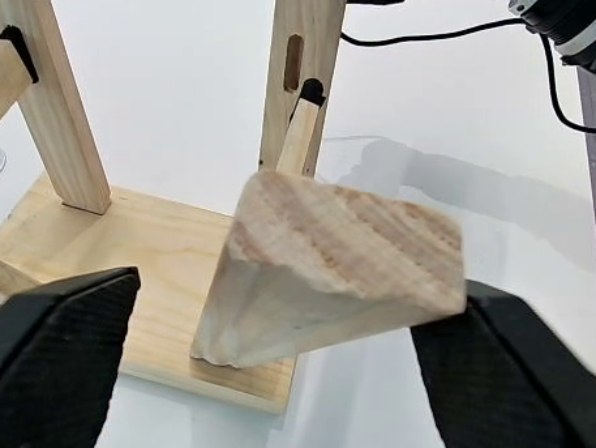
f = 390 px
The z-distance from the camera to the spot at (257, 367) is 0.24 m.
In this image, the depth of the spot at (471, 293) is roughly 0.07 m.
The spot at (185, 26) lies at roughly 0.52 m from the camera.
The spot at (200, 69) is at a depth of 0.47 m.
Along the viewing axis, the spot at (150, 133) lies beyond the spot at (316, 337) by 0.30 m.
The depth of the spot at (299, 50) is 0.23 m.
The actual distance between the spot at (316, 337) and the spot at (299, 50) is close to 0.19 m.
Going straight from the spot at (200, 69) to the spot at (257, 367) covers 0.36 m.
